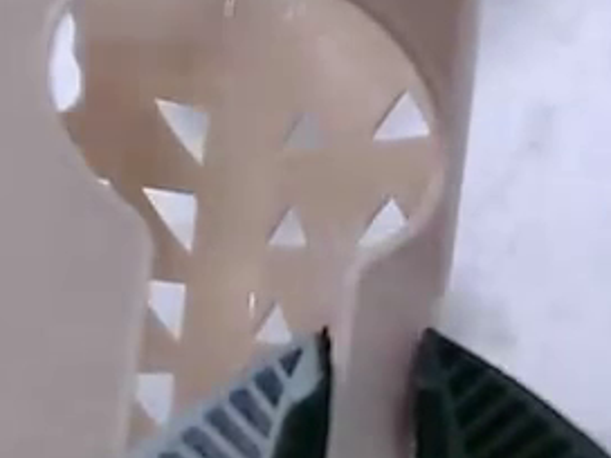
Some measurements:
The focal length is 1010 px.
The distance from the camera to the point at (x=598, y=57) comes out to 0.290 m.
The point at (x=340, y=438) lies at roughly 0.166 m from the camera.
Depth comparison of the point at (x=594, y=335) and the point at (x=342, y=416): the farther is the point at (x=594, y=335).
